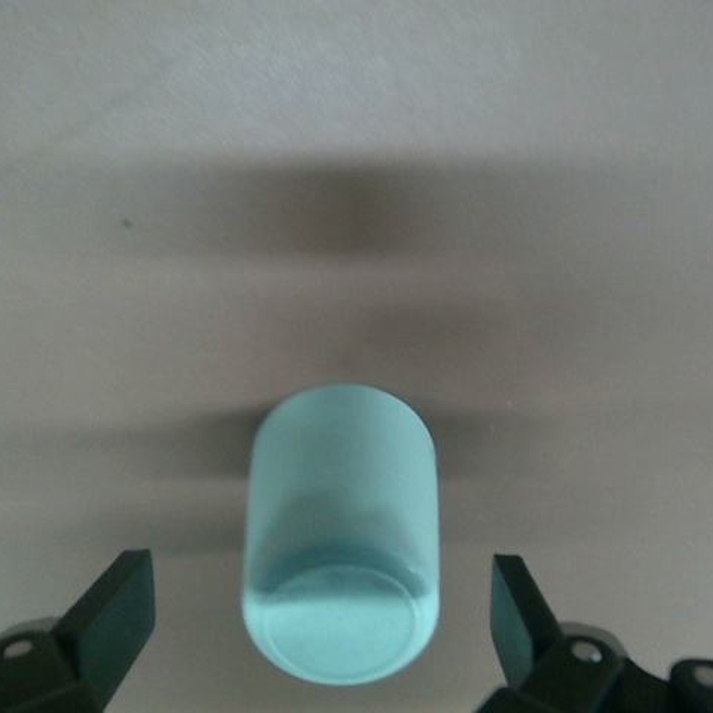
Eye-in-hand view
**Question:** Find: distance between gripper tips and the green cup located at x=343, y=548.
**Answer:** ~1.4 centimetres

